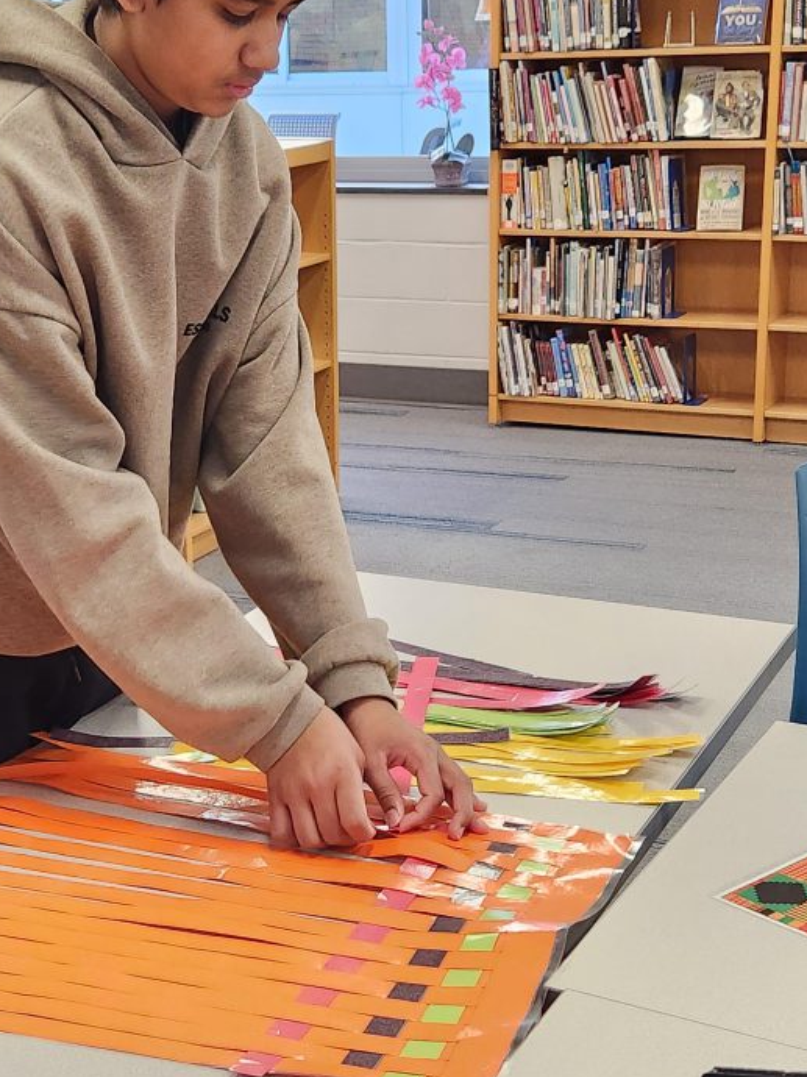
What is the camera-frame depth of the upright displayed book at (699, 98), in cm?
576.6
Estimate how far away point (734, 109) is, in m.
5.691
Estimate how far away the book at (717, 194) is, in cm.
582.0
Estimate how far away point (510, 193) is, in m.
6.078
